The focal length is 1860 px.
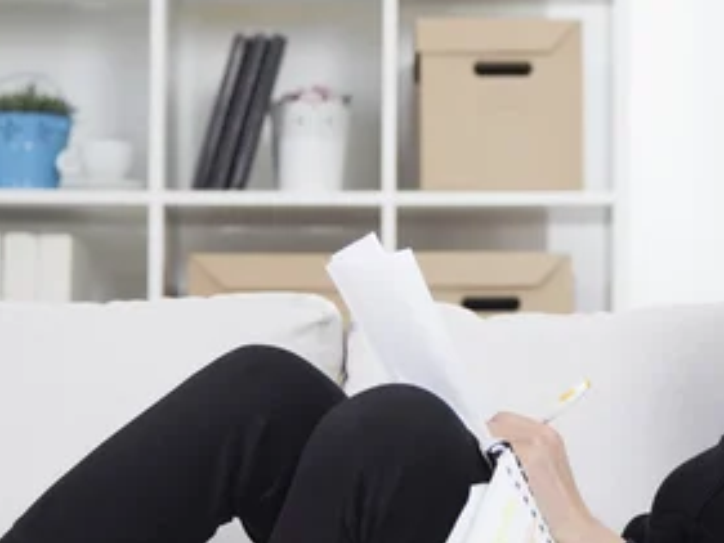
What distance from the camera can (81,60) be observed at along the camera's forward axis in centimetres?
365

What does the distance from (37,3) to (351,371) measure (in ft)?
5.90

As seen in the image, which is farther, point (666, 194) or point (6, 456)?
point (666, 194)

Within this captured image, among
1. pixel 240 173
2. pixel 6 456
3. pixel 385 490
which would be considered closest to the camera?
pixel 385 490

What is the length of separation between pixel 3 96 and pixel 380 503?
2220 mm

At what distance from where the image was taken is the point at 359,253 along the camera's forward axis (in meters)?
1.32

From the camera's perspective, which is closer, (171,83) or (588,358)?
(588,358)

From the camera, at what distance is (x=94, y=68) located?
143 inches

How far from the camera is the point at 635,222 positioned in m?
3.48

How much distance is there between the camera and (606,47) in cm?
356

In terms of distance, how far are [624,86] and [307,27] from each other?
660 millimetres

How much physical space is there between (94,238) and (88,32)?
1.32 feet

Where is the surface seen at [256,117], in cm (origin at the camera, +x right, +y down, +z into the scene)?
(-19, -28, 338)

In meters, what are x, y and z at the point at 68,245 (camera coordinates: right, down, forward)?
(-0.51, -0.04, 3.33)

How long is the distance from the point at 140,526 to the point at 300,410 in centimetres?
17

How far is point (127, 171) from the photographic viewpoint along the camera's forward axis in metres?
3.52

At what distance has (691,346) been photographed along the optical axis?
1948mm

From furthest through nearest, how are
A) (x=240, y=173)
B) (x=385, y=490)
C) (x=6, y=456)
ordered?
1. (x=240, y=173)
2. (x=6, y=456)
3. (x=385, y=490)

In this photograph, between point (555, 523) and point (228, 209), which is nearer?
point (555, 523)

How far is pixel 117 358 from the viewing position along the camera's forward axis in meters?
2.00

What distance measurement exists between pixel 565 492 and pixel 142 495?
34cm

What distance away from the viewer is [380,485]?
51.6 inches

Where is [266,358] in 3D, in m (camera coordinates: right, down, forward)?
(-0.08, 0.07, 1.59)
